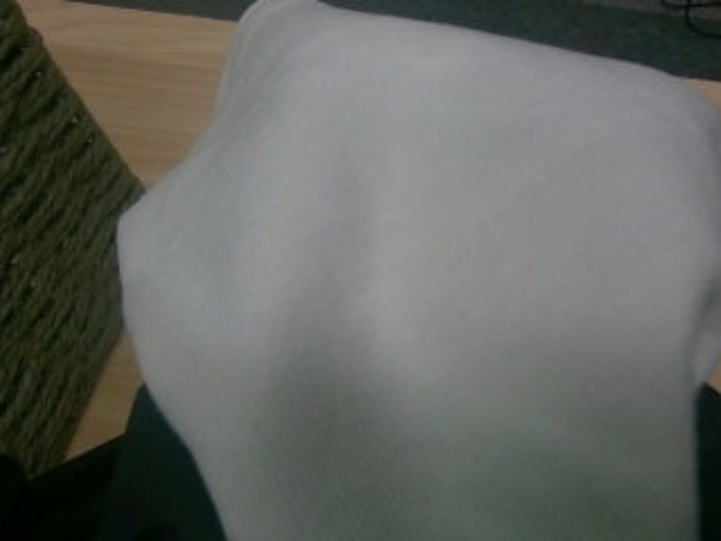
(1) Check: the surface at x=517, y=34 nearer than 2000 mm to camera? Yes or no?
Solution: Yes.
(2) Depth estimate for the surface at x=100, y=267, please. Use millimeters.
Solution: 175 mm.
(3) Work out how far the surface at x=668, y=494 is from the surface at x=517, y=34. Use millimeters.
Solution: 1266 mm.
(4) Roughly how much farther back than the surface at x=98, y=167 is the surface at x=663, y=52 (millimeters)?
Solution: 939 mm.
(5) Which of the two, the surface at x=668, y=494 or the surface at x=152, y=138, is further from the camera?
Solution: The surface at x=152, y=138.
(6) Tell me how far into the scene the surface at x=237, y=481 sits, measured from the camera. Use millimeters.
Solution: 61 mm.
